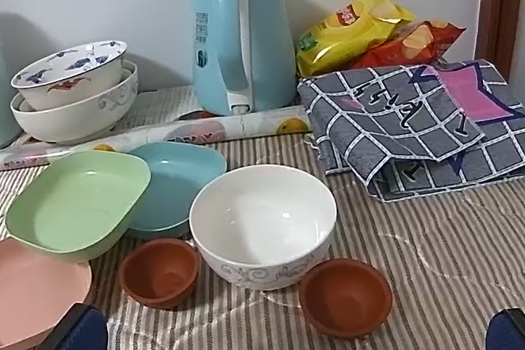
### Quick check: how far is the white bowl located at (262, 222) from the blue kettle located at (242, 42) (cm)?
23.0 cm

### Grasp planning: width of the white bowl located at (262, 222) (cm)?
11.9 cm

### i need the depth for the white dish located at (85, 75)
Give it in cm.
50.8 cm

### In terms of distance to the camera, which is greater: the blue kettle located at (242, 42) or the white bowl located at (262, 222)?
The blue kettle

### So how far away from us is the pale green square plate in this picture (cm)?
41.9 cm

